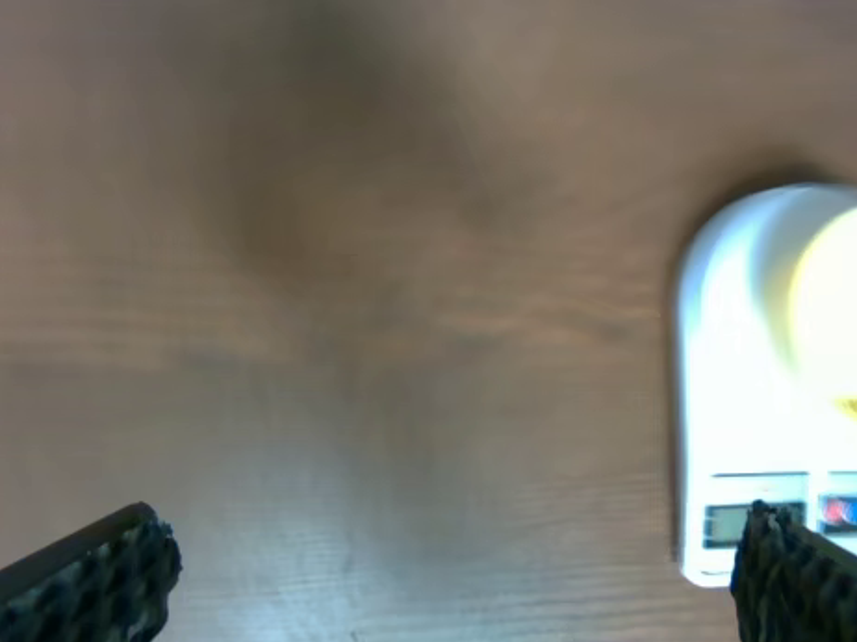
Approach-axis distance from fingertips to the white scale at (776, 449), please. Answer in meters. The white scale at (776, 449) is 0.204 metres ahead.
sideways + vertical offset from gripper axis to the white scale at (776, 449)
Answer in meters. It's 0.178 metres to the right and 0.135 metres down.
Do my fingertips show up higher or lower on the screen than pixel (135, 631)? In the image, the fingertips appear higher than pixel (135, 631).
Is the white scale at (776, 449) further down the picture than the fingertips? No.
